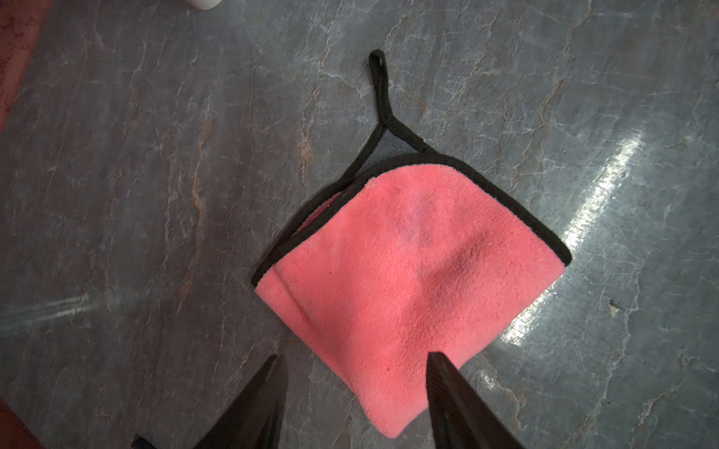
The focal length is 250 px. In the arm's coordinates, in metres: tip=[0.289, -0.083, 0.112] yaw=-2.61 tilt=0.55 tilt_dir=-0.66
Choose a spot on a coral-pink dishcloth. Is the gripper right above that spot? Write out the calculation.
Coral-pink dishcloth: pixel (409, 279)
Spot straight below the gripper: (383, 303)
Gap right in the image ≈ 0.018 m
Gap up in the image ≈ 0.015 m
Image right, in the arm's axes = (cos(yaw), sin(yaw)) = (cos(-2.61), sin(-2.61)) = (-0.862, -0.507)
Image up, in the arm's axes = (-sin(yaw), cos(yaw)) = (0.507, -0.862)
Move = gap right × image right + gap up × image up = 0.018 × (-0.862, -0.507) + 0.015 × (0.507, -0.862) = (-0.008, -0.022) m
Target = tip + move = (0.289, -0.083) + (-0.008, -0.022) = (0.281, -0.105) m
Length of the move = √((-0.008)² + (-0.022)²) = 0.023 m
Lined up (within 0.02 m)? 0.023 ≥ 0.02, so no
